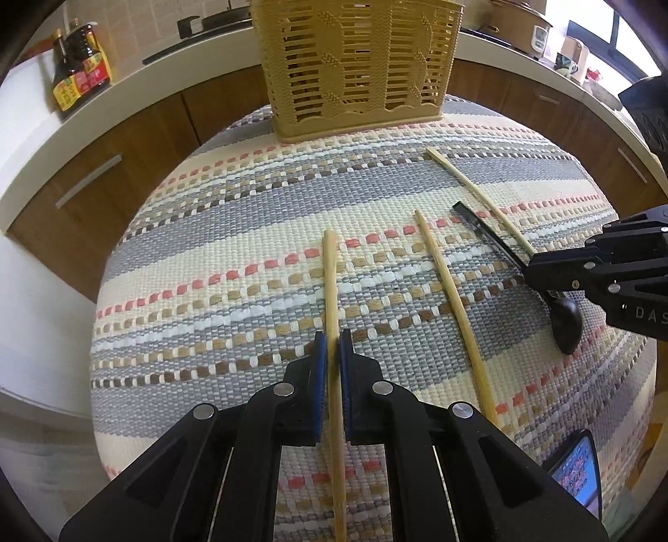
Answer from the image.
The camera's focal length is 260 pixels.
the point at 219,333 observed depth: 13 centimeters
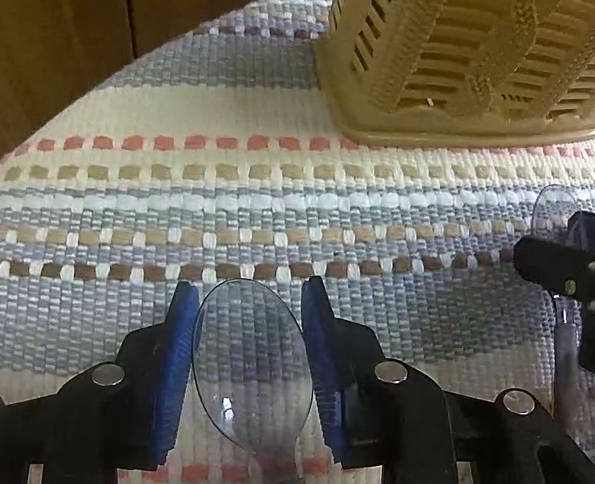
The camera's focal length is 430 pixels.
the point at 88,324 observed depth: 13 centimeters
